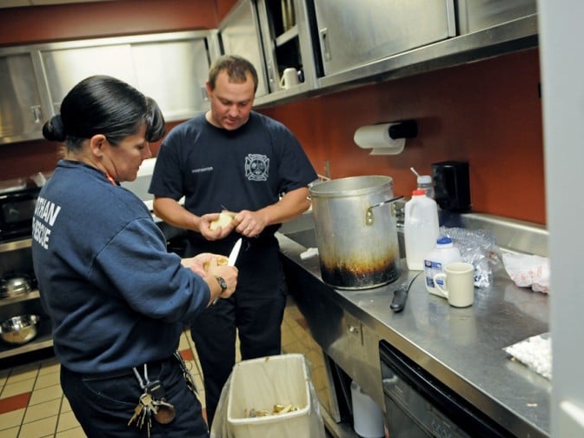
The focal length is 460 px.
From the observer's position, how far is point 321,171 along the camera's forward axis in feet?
10.8

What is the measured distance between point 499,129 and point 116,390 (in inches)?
58.9

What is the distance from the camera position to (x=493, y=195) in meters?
1.73

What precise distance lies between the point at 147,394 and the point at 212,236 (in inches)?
28.2

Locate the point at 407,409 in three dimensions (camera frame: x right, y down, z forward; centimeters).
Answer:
(29, 48, 115)

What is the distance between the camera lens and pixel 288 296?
7.01ft

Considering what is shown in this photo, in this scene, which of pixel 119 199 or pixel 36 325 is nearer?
pixel 119 199

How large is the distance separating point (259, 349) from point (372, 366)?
2.56 ft

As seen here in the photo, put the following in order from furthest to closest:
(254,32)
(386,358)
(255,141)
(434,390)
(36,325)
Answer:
(36,325) → (254,32) → (255,141) → (386,358) → (434,390)

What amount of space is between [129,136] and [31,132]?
2.93 meters

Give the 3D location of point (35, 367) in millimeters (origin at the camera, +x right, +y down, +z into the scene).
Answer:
(-1951, 1126, 3548)

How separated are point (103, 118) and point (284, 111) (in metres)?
2.84

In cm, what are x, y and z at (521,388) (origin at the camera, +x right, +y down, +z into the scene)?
(45, 33, 89)

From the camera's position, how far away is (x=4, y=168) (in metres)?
3.86

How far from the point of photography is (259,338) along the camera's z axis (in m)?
2.04

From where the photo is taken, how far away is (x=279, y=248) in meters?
2.19

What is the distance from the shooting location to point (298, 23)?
1.99m

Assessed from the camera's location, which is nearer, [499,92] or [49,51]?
[499,92]

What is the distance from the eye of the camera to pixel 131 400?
1279 mm

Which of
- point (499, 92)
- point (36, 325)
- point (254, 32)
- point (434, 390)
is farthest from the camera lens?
point (36, 325)

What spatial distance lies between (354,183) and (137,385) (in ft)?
3.11

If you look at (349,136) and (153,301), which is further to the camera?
(349,136)

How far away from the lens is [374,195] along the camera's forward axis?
141cm
